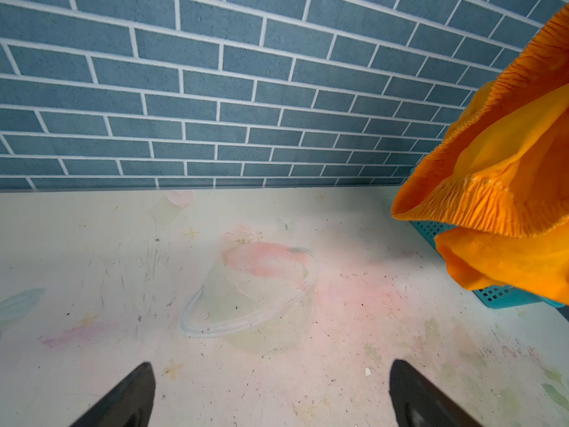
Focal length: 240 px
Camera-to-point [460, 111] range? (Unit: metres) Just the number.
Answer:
0.675
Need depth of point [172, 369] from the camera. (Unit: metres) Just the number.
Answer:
0.296
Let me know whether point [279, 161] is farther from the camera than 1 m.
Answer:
No.
